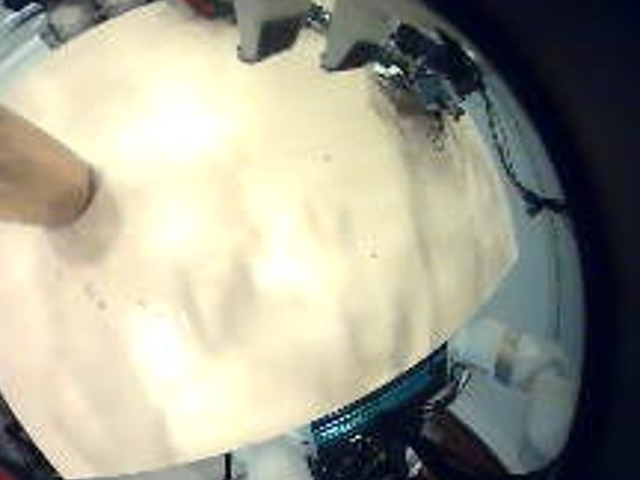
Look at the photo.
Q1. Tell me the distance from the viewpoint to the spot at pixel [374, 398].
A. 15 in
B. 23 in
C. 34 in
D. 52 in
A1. A

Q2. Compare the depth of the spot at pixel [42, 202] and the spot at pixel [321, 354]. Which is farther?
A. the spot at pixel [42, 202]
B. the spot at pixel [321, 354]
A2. B

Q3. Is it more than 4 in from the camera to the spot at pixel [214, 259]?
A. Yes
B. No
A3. A

